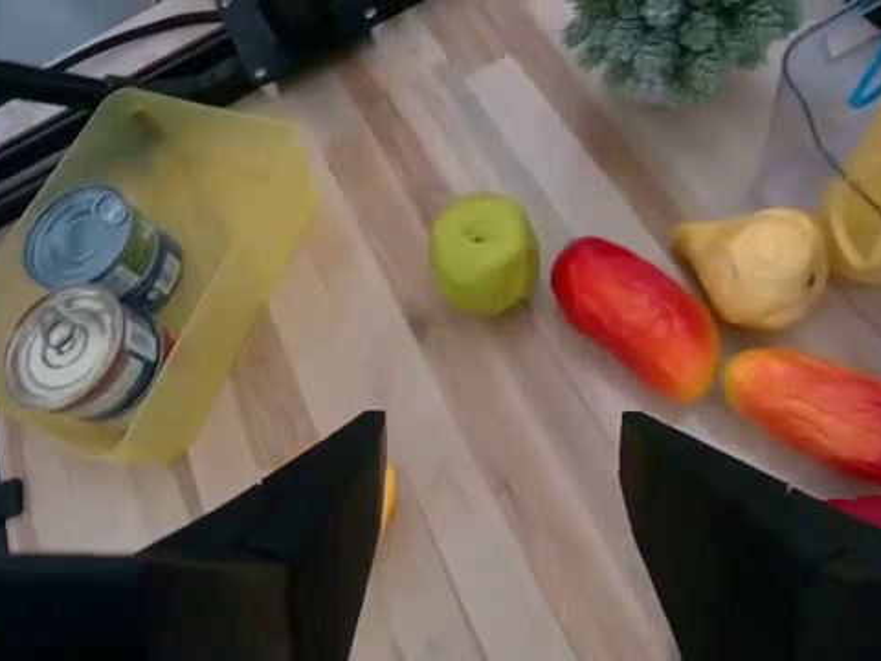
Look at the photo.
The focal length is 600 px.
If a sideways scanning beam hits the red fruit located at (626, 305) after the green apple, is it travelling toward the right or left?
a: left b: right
b: right
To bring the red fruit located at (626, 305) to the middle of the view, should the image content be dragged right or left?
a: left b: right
a: left
